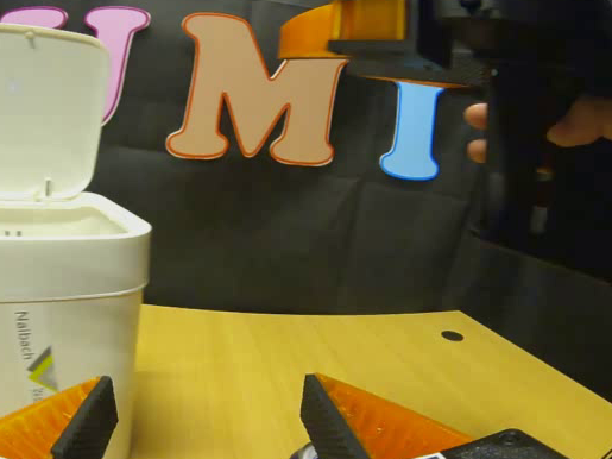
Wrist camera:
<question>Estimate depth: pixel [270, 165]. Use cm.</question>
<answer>approx. 66.8 cm</answer>
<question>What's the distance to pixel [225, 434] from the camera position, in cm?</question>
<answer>approx. 36.2 cm</answer>
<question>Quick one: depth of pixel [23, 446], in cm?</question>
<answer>approx. 6.7 cm</answer>
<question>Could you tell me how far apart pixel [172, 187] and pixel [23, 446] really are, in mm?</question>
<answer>approx. 597 mm</answer>
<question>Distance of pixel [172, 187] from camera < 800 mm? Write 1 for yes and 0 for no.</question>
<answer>1</answer>
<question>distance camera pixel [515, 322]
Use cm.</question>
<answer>approx. 81.3 cm</answer>
